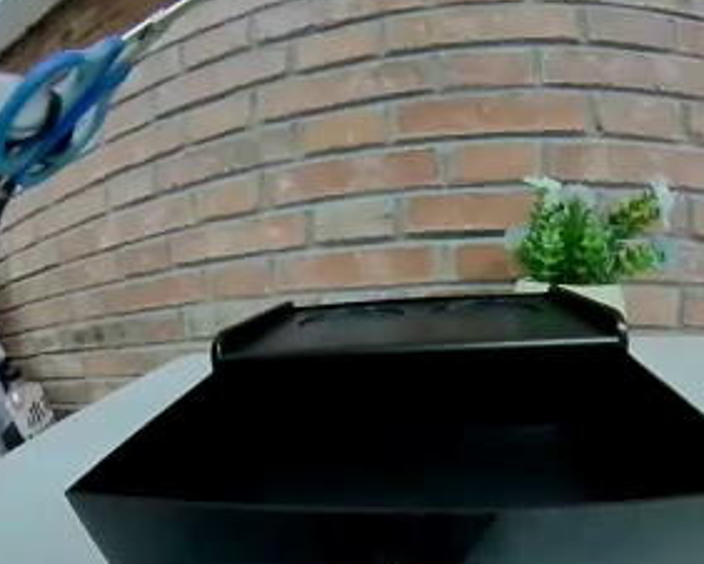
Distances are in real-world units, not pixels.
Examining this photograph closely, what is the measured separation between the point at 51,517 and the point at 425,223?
479mm

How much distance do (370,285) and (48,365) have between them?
0.801 m

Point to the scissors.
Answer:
(73, 101)

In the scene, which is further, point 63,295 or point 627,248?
point 63,295

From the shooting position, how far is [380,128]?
492 mm

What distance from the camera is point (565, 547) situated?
0.085 m

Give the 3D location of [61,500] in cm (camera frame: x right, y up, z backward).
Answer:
(-21.6, -14.1, -20.7)

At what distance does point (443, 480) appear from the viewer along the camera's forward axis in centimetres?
18.0

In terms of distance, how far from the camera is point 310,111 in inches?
20.34

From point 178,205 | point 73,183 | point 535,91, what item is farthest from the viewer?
point 73,183

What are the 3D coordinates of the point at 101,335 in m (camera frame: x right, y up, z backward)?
(-0.501, -0.083, -0.688)

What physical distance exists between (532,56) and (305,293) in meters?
0.430

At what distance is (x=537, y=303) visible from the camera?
27.1 cm

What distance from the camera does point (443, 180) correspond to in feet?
1.560

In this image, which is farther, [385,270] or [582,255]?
[385,270]

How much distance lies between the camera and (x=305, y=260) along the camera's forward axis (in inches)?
21.30

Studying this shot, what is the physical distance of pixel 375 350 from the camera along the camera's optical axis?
20.4cm

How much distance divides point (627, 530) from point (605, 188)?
44.8 centimetres
